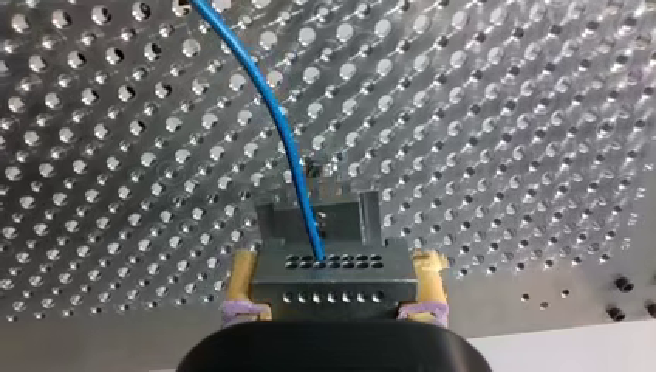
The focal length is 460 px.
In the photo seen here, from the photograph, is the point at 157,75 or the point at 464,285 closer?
the point at 157,75

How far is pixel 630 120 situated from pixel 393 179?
14.2 centimetres

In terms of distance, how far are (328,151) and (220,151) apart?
2.50 inches

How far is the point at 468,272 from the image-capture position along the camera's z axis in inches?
12.92

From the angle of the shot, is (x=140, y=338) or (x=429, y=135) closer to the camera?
(x=429, y=135)

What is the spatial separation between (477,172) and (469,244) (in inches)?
2.14

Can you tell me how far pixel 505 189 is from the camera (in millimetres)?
295

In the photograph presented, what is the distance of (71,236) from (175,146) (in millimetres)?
96

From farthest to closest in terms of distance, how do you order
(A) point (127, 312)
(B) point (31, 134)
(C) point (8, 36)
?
(A) point (127, 312)
(B) point (31, 134)
(C) point (8, 36)

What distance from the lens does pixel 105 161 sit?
272 millimetres

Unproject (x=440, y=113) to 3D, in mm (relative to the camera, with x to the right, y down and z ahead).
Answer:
(63, -49, 268)

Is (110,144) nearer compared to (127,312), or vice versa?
(110,144)

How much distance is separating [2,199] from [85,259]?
0.197ft

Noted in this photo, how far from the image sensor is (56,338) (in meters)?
0.342

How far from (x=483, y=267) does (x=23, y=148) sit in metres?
0.298

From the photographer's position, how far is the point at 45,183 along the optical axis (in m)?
0.277

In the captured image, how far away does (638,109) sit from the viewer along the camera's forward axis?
10.68 inches

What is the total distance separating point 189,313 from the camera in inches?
13.21

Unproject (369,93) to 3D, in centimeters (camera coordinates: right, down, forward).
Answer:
(2.2, -5.8, 25.9)

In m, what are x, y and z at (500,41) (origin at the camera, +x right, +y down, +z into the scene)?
(0.090, -0.084, 0.248)

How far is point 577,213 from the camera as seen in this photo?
308mm

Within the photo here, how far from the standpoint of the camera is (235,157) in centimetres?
27.4

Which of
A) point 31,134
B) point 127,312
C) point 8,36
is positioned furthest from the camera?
point 127,312
